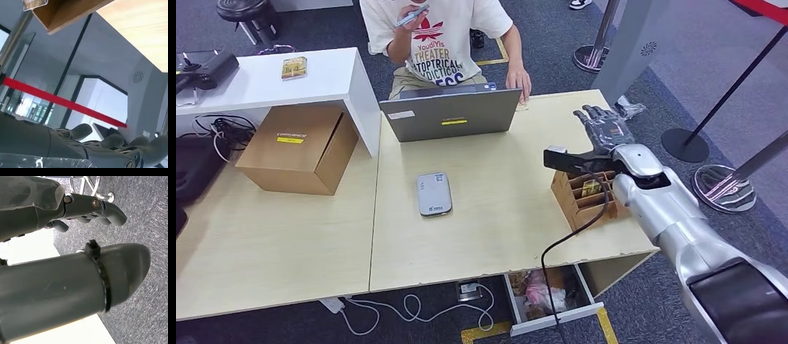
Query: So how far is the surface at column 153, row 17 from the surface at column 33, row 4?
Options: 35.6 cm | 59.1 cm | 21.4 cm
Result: 21.4 cm
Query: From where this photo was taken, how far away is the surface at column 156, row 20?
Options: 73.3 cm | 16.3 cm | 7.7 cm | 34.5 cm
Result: 34.5 cm
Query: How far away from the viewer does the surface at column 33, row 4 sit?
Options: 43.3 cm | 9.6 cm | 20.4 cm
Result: 20.4 cm
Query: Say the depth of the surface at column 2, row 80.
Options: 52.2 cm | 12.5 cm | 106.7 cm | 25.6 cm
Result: 106.7 cm
